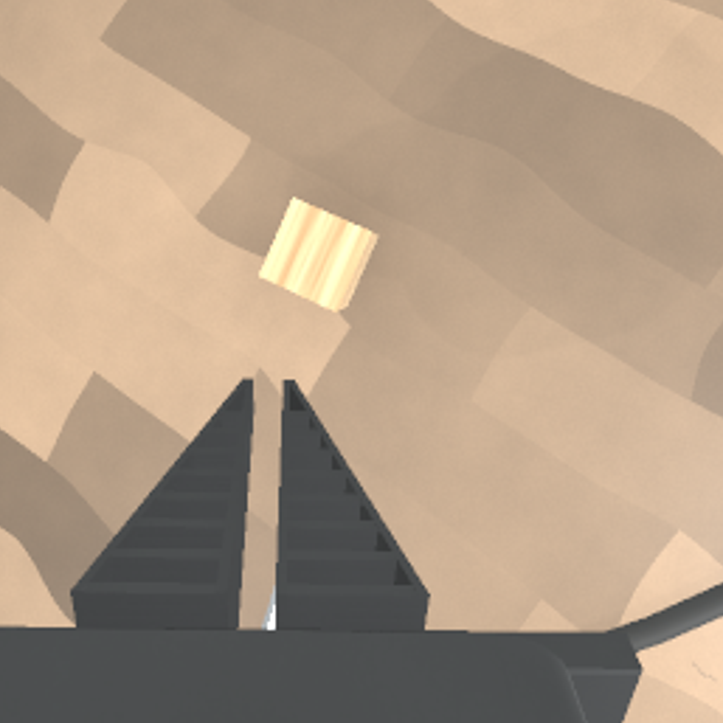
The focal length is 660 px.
estimated depth of the block @ (x=319, y=254) ... 18.0 cm
depth to the surface at (x=625, y=260) ... 19.6 cm
depth of the surface at (x=507, y=344) ... 20.3 cm
the surface at (x=322, y=113) distance from lens ... 19.7 cm
spatial distance the surface at (x=507, y=344) to the block @ (x=319, y=254) ... 6.3 cm
the surface at (x=504, y=392) distance from viewpoint ... 20.5 cm
